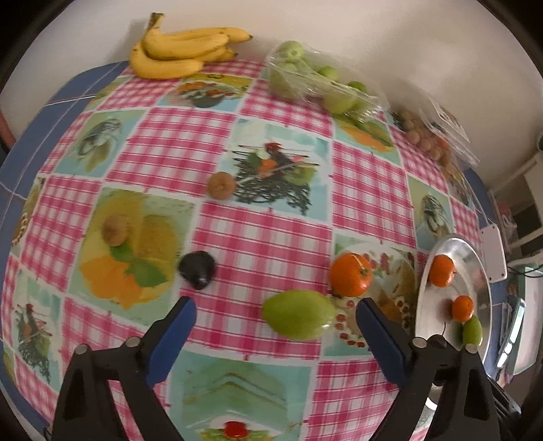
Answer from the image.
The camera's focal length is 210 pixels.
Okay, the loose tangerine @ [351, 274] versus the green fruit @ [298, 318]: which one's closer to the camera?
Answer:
The green fruit.
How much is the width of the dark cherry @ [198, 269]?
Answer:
28 mm.
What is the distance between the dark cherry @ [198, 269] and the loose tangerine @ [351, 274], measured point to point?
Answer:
114 mm.
